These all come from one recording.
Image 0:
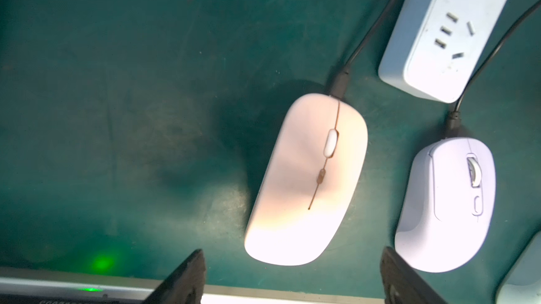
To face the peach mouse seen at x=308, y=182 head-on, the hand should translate 9 millimeters to the right and 10 millimeters up.
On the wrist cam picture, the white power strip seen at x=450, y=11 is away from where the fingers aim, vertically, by 92 millimeters up.
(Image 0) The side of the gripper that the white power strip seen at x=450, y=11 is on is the right.
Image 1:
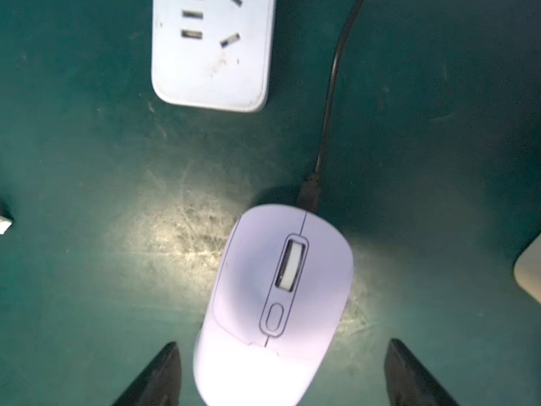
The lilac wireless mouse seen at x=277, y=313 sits 18 millimeters from the gripper's fingertips.
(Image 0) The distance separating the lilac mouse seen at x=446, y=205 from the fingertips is 113 millimeters.
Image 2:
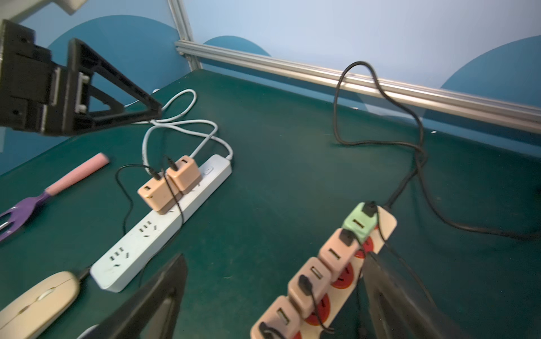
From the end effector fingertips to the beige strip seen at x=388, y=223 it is 244 millimeters.
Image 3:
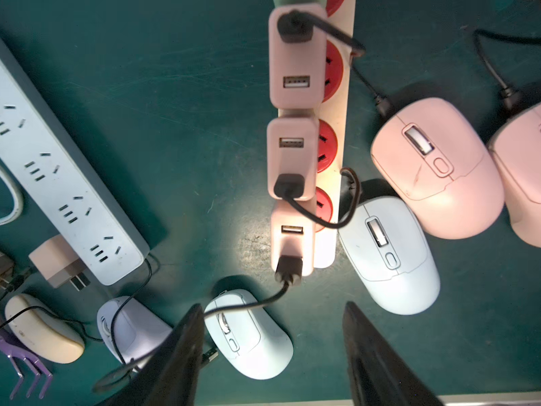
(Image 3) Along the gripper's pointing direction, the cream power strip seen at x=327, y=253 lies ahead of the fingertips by 87 millimeters.
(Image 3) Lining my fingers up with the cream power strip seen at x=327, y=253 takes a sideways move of 44 millimeters to the right.
